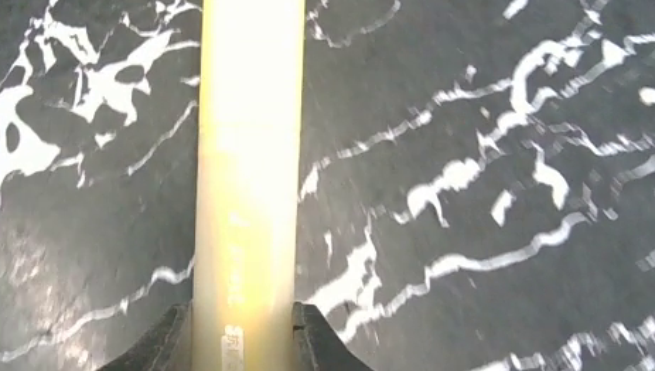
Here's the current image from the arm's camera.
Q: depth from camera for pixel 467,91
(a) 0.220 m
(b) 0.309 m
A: a
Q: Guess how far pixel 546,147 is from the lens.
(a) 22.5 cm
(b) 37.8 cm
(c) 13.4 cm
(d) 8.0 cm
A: a
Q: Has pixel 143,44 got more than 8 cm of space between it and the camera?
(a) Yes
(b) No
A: a
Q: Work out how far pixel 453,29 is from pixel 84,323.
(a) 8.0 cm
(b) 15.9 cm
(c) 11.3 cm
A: b
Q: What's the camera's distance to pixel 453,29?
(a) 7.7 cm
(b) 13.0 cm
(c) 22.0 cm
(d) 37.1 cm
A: c
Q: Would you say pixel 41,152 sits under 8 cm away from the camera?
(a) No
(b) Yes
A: a
